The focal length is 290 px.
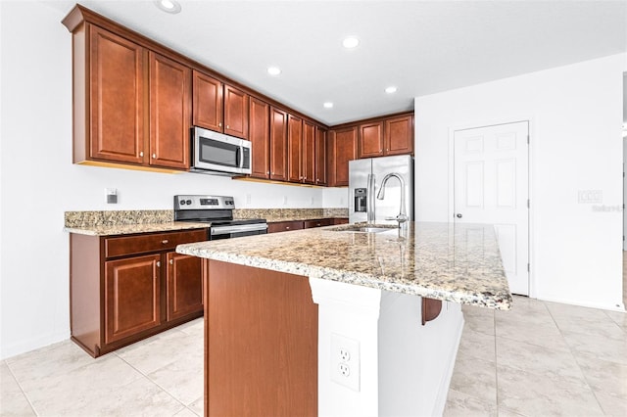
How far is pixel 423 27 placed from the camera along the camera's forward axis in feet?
7.46

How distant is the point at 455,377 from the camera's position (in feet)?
5.50

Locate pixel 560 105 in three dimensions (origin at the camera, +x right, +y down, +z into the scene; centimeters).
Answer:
(249, -104, 295)

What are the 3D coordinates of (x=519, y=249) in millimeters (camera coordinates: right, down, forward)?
(2223, 438, 3158)

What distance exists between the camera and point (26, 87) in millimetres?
2016

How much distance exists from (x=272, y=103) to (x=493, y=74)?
248 centimetres

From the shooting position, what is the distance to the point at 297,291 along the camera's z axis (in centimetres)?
83

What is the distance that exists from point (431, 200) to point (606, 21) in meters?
2.09

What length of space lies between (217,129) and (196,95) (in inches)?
14.2

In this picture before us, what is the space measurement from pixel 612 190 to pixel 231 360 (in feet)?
11.8

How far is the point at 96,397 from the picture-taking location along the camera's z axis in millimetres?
1496

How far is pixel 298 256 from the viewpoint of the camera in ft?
2.42

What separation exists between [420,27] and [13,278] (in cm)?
342

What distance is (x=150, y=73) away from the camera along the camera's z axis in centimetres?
239

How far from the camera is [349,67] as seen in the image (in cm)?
290

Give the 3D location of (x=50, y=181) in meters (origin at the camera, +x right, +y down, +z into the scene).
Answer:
(-1.89, -0.19, 2.11)

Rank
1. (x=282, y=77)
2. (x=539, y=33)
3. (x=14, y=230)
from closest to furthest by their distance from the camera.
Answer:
1. (x=14, y=230)
2. (x=539, y=33)
3. (x=282, y=77)

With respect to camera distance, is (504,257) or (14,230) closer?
(14,230)

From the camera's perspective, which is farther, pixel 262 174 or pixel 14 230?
pixel 262 174

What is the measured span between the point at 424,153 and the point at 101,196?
3.45 meters

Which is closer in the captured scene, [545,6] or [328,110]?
[545,6]

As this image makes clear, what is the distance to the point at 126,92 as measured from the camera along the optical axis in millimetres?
2240

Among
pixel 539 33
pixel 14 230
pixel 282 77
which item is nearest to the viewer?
pixel 14 230
